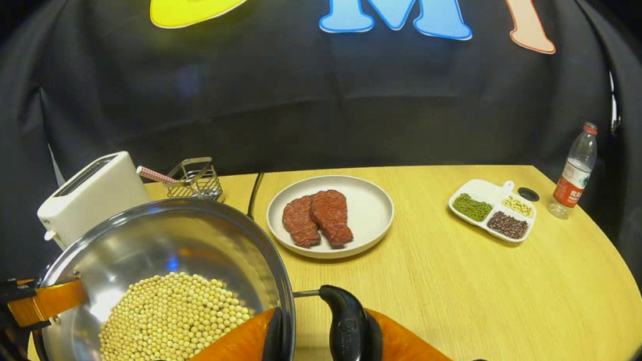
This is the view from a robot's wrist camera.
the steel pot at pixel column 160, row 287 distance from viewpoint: 20.6 centimetres
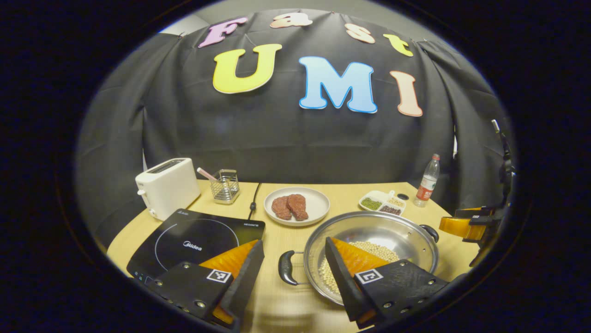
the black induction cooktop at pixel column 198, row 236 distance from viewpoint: 24.8 centimetres
